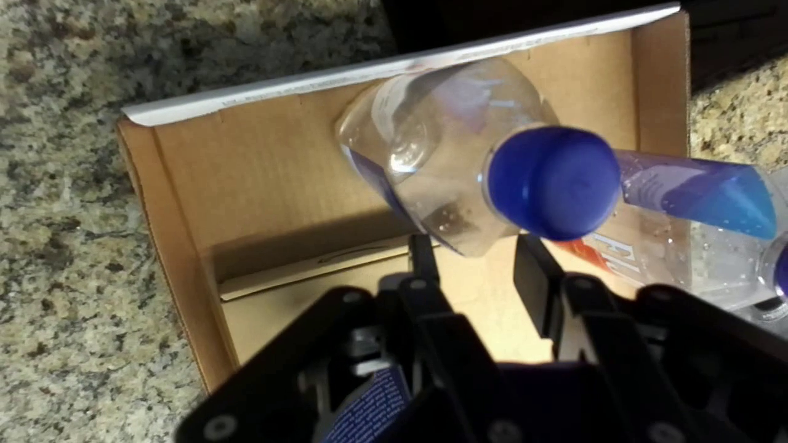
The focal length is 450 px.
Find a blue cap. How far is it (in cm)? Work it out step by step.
Pixel: (554, 173)
Opposite edges: (489, 165), (617, 197)
Apparent size = sqrt((617 - 489)^2 + (197 - 165)^2) = 132 px
Real size: about 3.4 cm
Depth = focal length * real size / apparent size = 450 * 3.4 / 132 = 11.6 cm
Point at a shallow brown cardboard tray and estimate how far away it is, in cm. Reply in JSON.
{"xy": [258, 202], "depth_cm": 27.0}
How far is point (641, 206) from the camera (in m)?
0.22
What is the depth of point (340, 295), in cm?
11.9
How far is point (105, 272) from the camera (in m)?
0.26
